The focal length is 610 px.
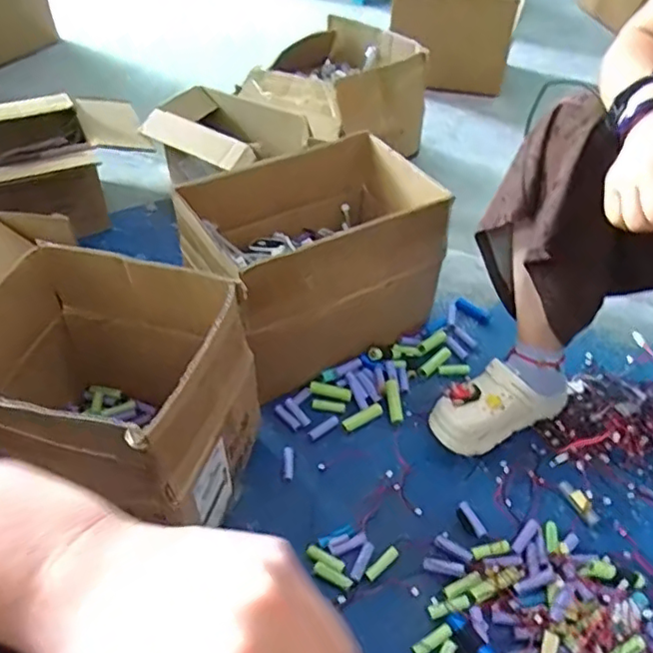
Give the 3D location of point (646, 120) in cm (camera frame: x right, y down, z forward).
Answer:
(28.2, -18.1, 53.8)

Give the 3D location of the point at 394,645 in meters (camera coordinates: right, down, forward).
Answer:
(0.079, 0.366, 0.702)

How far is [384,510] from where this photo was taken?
814 mm

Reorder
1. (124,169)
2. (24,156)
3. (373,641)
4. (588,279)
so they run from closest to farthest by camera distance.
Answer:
(373,641) < (588,279) < (24,156) < (124,169)

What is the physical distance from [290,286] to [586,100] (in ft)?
1.342

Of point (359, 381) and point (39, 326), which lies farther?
point (359, 381)

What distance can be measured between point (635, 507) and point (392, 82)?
0.922 meters

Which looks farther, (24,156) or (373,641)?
(24,156)

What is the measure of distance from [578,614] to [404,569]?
0.203 meters

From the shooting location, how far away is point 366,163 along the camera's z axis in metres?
1.015

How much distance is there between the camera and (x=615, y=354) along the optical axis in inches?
40.40

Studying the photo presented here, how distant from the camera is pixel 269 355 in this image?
87.8 cm

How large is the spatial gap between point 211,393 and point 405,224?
0.377 meters

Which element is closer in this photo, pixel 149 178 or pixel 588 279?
pixel 588 279

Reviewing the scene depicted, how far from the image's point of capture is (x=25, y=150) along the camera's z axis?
1075mm

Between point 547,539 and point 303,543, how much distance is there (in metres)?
0.315

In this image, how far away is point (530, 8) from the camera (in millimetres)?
2014

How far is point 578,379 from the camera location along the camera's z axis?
988 mm

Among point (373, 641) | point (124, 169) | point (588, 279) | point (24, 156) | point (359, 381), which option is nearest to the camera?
point (373, 641)

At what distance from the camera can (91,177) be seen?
1050 millimetres

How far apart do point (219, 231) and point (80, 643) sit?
2.702 ft

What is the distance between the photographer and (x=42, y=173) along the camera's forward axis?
1.007 metres

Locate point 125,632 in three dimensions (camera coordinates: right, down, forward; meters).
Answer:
(-0.057, 0.086, 0.173)
